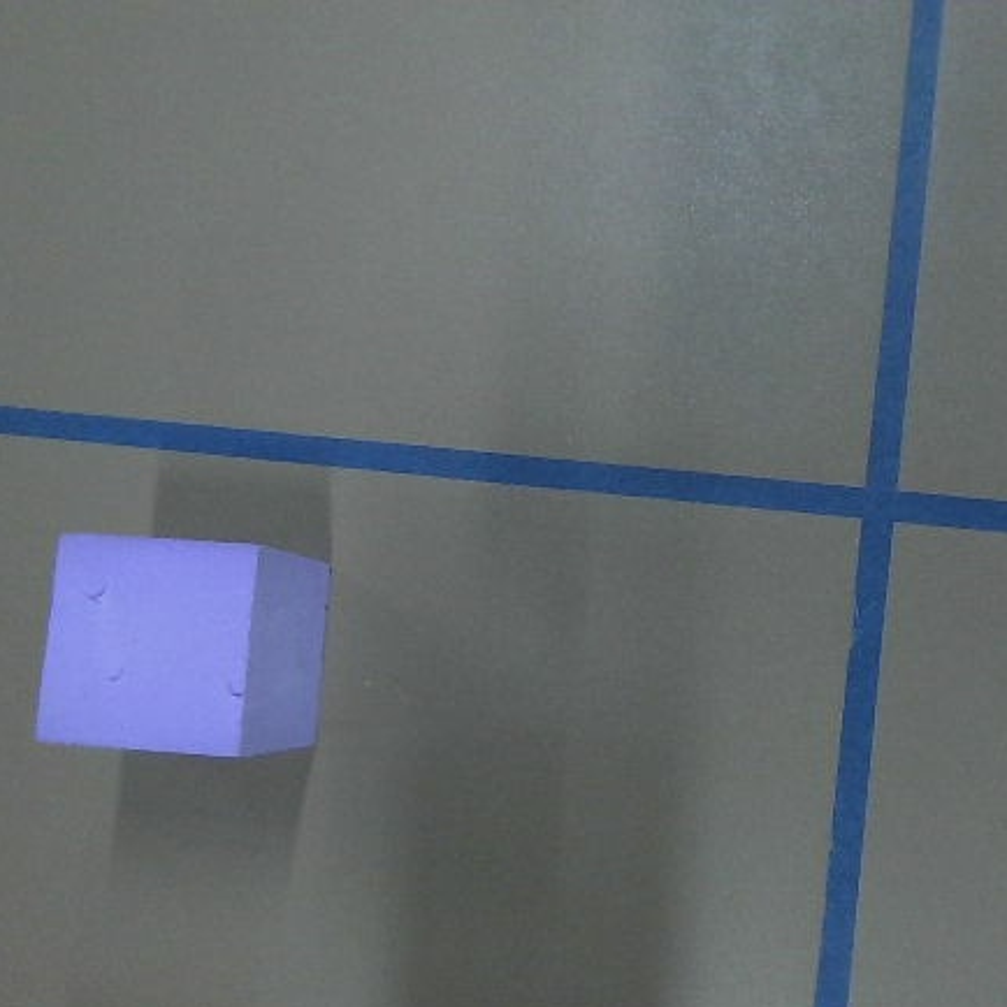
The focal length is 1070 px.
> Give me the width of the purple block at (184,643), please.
8.2 centimetres
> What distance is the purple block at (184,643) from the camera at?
30.6 centimetres
